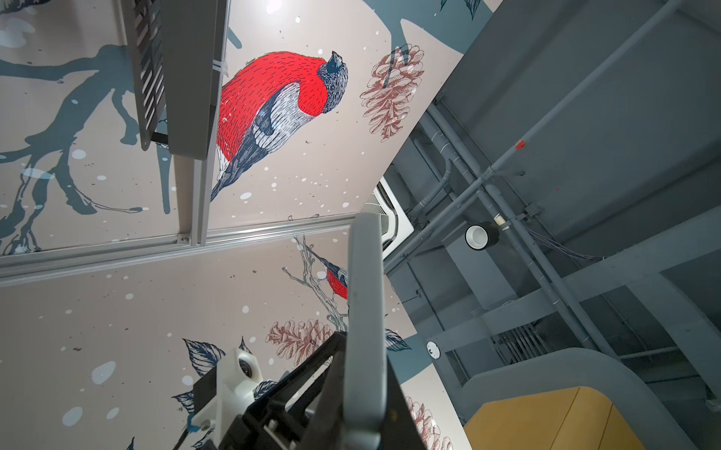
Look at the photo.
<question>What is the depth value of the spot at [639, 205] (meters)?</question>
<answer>1.79</answer>
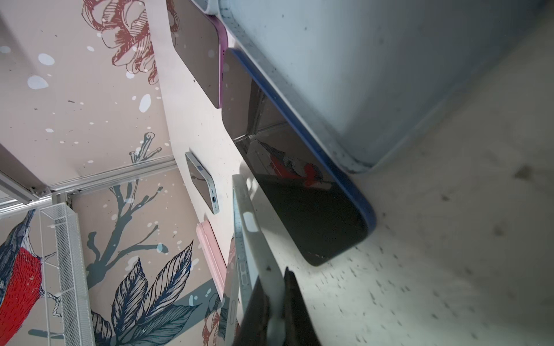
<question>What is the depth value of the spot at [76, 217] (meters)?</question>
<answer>0.58</answer>
